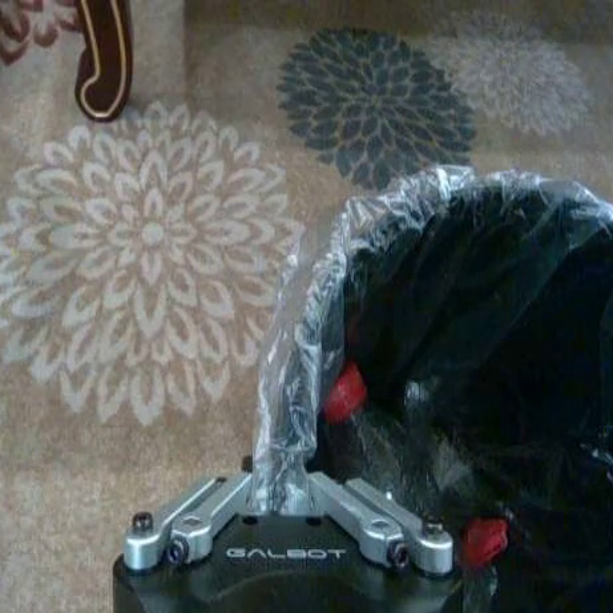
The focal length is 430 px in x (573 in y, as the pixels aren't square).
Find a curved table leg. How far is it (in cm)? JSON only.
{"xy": [104, 79], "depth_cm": 65.5}
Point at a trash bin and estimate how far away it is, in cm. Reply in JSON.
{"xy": [497, 306], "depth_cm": 23.4}
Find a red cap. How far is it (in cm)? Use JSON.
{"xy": [346, 398], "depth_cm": 26.4}
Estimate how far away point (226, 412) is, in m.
0.517
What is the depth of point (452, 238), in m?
0.215
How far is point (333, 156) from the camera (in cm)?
72.8
